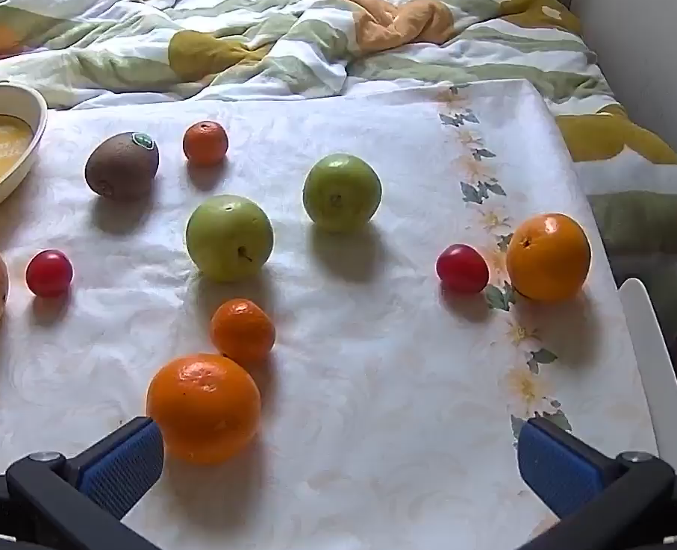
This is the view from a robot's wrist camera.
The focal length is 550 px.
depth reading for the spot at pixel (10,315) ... 32 centimetres
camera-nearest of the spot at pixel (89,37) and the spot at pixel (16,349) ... The spot at pixel (16,349)
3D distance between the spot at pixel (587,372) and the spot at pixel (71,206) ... 38 centimetres
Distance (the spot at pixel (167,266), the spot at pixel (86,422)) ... 12 centimetres
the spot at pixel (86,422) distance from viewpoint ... 28 centimetres
